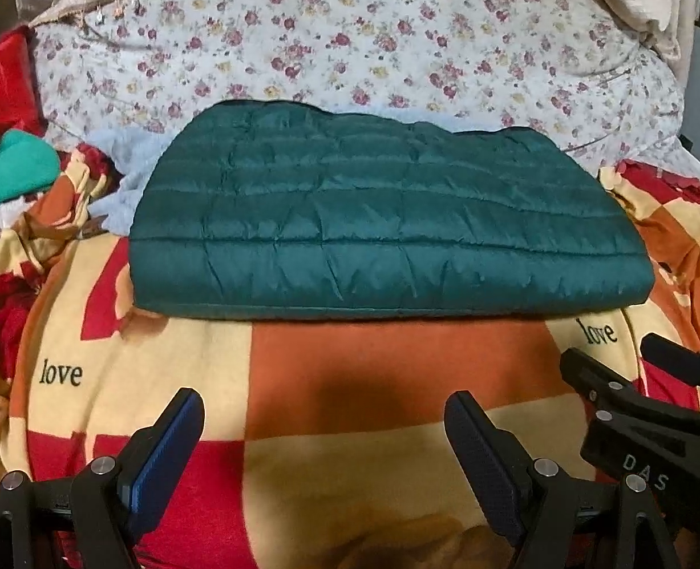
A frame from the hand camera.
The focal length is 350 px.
I need the actual distance from the checked blanket at pixel [306, 384] to the surface at [360, 234], not the on-screen one.
=> Straight-line distance, the checked blanket at pixel [306, 384] to the surface at [360, 234]: 10.5 cm.
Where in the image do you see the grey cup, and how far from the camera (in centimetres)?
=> I can't tell, because I don't see any grey cup.
How far away from the viewer does the surface at [278, 213] sit?
=> Measured from the camera, the surface at [278, 213] is 22.4 cm away.
Is distance camera to the flowered quilt at pixel [329, 36] smaller than 28 cm? (yes/no)
=> no
